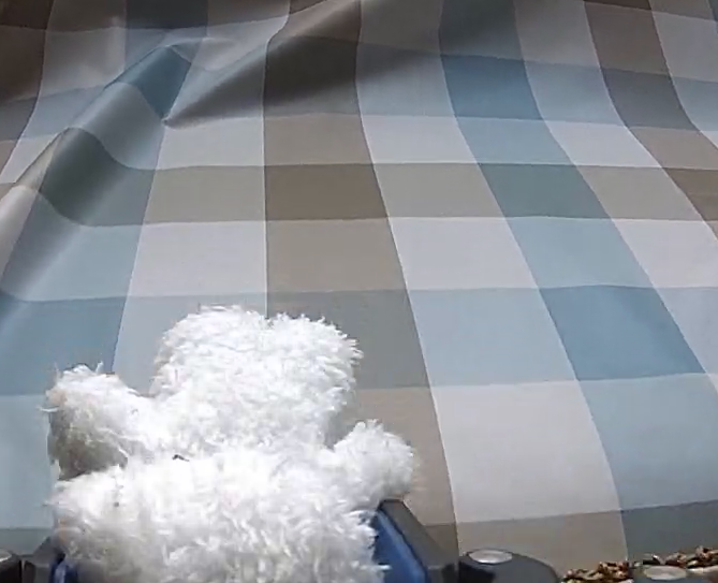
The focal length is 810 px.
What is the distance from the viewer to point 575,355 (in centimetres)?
33.0

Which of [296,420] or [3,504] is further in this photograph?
[3,504]

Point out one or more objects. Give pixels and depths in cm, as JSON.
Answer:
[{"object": "checked cloth", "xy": [348, 171], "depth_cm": 44.8}, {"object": "fluffy white plush toy", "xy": [230, 493], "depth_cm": 11.5}]

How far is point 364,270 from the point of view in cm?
37.0

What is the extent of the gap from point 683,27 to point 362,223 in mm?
374

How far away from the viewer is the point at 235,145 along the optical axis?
0.466 meters

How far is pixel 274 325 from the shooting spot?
17.9 centimetres

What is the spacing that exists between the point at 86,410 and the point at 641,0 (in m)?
0.595

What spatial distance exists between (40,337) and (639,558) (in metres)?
0.251

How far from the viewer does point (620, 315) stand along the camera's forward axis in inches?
13.96

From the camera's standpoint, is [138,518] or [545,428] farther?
[545,428]

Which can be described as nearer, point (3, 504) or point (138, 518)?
point (138, 518)

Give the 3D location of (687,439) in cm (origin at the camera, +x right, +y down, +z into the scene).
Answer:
(13.1, 5.6, 29.5)

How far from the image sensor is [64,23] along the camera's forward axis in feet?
1.790

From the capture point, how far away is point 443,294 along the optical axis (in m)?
0.358

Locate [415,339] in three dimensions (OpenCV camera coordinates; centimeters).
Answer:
(2.4, 2.0, 33.1)

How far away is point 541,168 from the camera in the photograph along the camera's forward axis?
46.7 cm

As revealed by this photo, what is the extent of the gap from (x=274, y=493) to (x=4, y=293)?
0.259m
